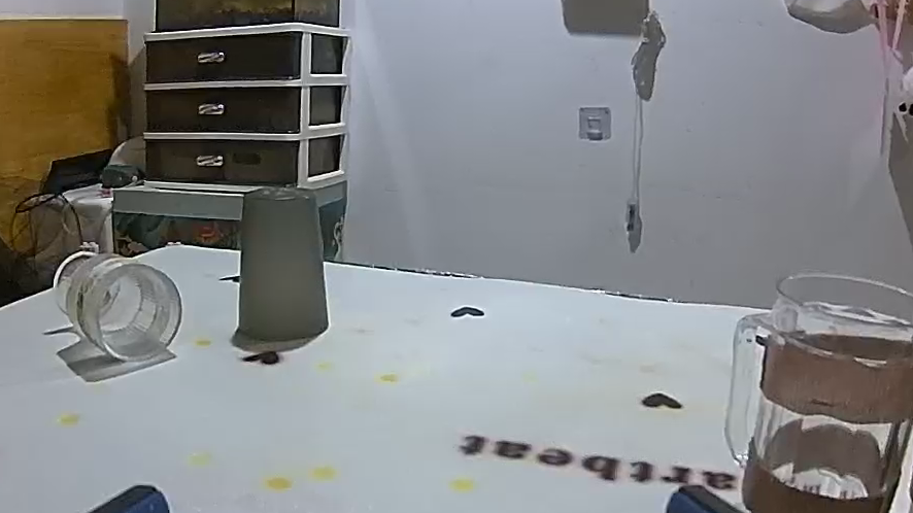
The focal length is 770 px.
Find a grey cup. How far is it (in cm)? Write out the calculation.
Pixel: (283, 277)
Opposite edges: (240, 268), (324, 268)
Size in the image = 324 − 240 = 84 px
Real size ≈ 6.8 cm
Distance = focal length × real size / size in the image = 770 × 6.8 / 84 = 62.3 cm
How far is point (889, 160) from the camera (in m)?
1.104
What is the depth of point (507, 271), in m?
1.402
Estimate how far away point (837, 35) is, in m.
1.084
